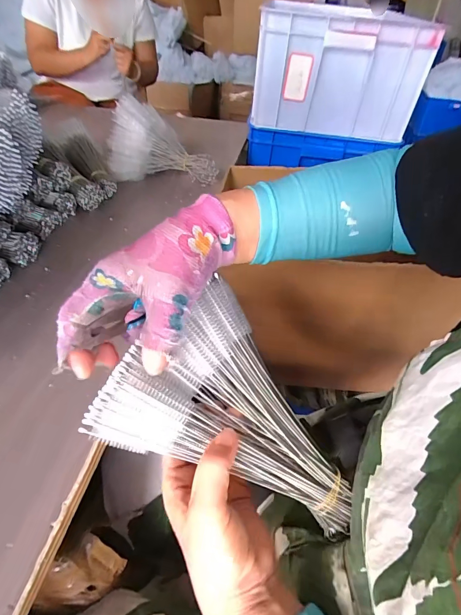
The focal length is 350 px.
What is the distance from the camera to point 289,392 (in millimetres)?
890

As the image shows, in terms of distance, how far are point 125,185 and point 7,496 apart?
58.9cm

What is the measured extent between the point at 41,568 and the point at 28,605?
0.067ft

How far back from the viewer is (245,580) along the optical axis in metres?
0.214

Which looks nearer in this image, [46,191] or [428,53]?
[46,191]

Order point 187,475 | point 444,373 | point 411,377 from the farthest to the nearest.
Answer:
point 187,475 > point 411,377 > point 444,373

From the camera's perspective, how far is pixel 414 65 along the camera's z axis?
778mm

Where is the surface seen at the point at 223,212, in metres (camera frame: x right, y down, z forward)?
(-0.005, -0.069, 0.254)

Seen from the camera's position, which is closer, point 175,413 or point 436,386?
point 436,386

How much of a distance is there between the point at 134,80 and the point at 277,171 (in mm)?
963

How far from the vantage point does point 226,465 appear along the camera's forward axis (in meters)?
0.228

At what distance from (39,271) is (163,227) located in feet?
1.104

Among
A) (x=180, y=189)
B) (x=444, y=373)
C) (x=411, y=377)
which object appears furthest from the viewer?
(x=180, y=189)

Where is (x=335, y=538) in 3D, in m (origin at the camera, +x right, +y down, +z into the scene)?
(0.086, 0.191, 0.290)

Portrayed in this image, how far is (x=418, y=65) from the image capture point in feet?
2.560

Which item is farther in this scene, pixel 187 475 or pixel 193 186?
pixel 193 186

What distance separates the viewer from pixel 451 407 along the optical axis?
7.35 inches

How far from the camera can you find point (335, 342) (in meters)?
0.726

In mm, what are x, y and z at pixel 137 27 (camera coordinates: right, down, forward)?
(-366, -1104, 1382)

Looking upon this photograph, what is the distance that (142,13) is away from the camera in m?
1.371

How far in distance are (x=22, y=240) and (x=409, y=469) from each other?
0.522 meters

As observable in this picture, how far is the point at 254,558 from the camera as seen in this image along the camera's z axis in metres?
0.222

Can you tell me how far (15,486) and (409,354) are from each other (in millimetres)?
697
